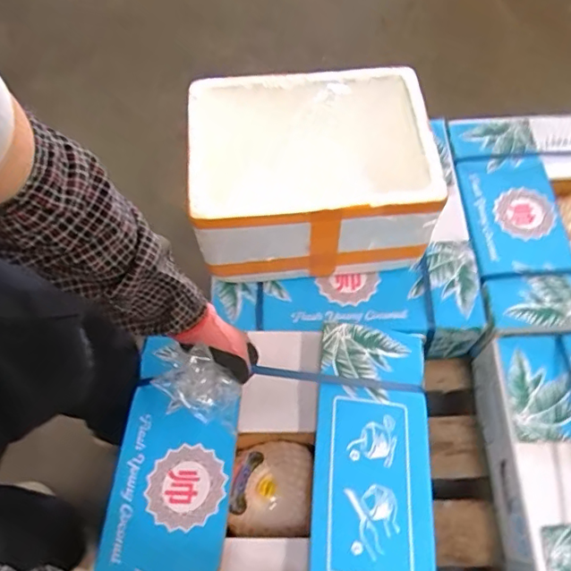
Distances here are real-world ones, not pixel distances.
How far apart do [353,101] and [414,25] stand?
0.848 metres

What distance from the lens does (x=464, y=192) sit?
921mm

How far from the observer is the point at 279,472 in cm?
73.3

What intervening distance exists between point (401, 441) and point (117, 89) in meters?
1.194

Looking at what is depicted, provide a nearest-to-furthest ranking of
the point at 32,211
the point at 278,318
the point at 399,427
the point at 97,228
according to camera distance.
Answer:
the point at 32,211 < the point at 97,228 < the point at 399,427 < the point at 278,318

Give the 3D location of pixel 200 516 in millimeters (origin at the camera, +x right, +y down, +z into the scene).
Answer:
(-105, 290, 661)

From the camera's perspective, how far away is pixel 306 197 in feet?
2.255

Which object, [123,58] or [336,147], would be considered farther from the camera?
[123,58]

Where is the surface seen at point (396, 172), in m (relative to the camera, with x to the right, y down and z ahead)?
(0.153, -0.156, 0.707)

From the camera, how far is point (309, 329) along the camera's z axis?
81.1 centimetres

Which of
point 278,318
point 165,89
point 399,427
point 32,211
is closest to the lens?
point 32,211

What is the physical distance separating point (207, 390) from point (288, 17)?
48.45 inches

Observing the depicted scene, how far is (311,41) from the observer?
1.428m

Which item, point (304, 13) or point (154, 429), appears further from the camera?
point (304, 13)

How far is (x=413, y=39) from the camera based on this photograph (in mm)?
1432

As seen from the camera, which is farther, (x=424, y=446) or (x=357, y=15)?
(x=357, y=15)

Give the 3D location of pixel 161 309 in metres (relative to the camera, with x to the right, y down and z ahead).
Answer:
(-0.128, 0.025, 0.548)

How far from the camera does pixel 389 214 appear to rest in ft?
2.233

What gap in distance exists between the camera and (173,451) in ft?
2.329

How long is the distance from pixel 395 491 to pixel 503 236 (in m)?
0.466

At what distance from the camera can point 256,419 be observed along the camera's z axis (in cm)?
72.2

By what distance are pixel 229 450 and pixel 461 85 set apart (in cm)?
126.5

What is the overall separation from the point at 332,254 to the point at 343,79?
0.858ft
